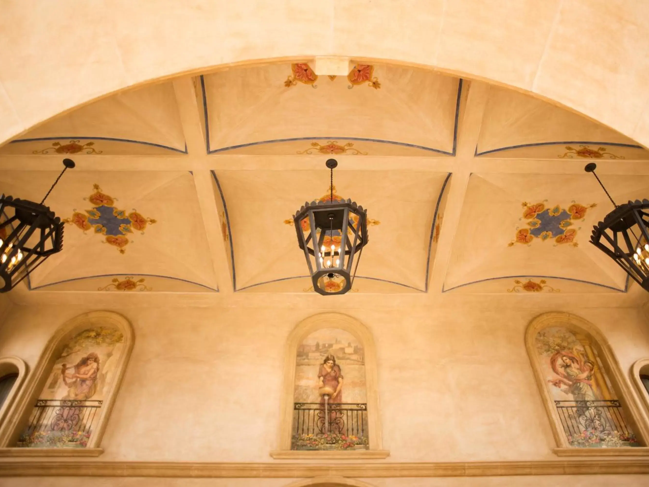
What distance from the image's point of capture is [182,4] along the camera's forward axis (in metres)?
3.27

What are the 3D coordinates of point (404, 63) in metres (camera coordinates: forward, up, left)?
(3.43, 1.21, -0.54)

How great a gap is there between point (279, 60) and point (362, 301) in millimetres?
5885

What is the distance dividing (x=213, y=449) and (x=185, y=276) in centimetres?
293

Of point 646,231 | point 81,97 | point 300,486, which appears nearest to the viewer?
point 81,97

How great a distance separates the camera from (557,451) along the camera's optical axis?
678cm

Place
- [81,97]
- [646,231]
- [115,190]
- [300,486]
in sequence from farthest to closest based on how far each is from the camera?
[115,190]
[300,486]
[646,231]
[81,97]

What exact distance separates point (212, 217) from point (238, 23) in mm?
4853

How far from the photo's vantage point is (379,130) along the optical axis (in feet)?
23.0

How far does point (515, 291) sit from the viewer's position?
868 cm

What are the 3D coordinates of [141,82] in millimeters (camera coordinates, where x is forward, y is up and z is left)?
(3271, 1025, 1165)

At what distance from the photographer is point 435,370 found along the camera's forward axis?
7.90m

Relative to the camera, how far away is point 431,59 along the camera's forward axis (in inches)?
133

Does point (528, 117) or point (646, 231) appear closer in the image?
point (646, 231)

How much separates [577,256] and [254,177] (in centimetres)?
547

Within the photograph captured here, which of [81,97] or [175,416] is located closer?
[81,97]

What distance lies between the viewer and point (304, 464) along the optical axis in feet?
22.2

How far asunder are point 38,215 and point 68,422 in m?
3.87

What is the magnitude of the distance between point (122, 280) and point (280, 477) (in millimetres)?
4278

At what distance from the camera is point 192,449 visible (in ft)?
23.0

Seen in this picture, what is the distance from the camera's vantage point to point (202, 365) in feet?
26.3

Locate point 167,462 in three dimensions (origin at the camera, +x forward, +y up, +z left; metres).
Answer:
(6.76, -2.88, 2.07)

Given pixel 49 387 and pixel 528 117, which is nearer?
pixel 528 117
